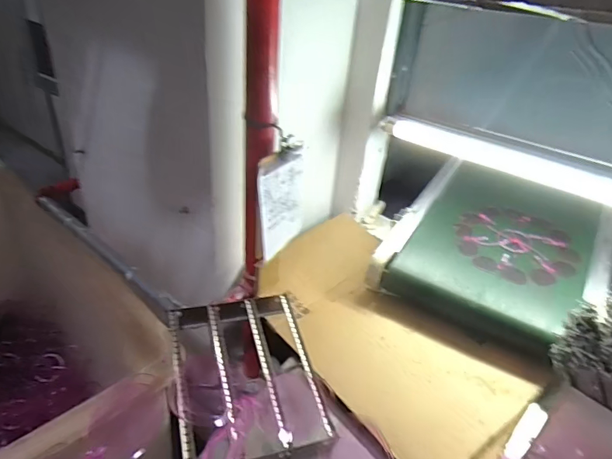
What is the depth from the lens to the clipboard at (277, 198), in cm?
83.9
